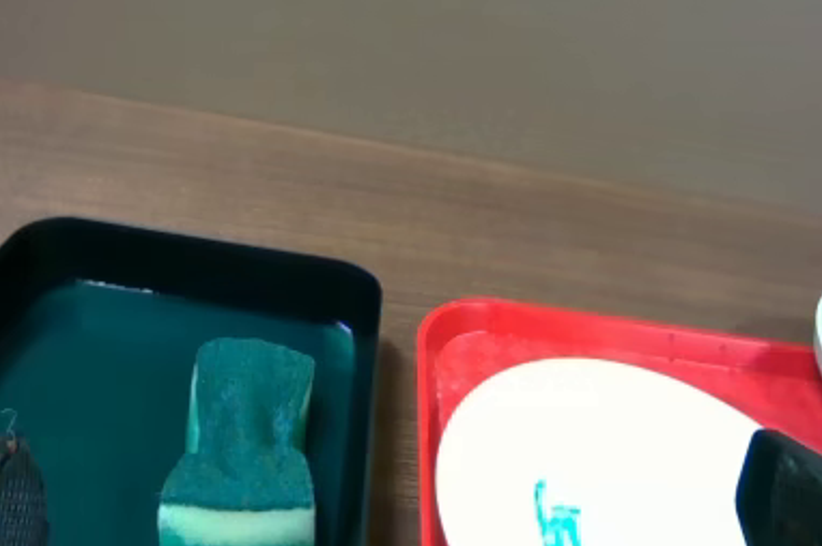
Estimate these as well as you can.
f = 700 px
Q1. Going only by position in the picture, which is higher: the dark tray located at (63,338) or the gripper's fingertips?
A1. In the picture, the dark tray located at (63,338) appears higher than the gripper's fingertips.

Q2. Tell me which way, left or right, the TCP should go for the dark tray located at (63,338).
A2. Compared with the jaws, the dark tray is off to the left.

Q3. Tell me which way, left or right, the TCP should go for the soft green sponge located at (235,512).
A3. Compared with the jaws, the soft green sponge is off to the left.

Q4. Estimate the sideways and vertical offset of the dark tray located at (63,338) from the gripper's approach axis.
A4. In gripper coordinates, pointing the fingers straight at the dark tray located at (63,338) calls for a shift of 0.160 m left and 0.127 m down.

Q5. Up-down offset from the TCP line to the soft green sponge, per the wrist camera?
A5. To line the gripper up with the soft green sponge in its own frame, it must move 0.126 m down.

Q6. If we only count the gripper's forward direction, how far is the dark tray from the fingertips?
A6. The along-axis distance from the fingertips to the dark tray works out to 0.208 m.

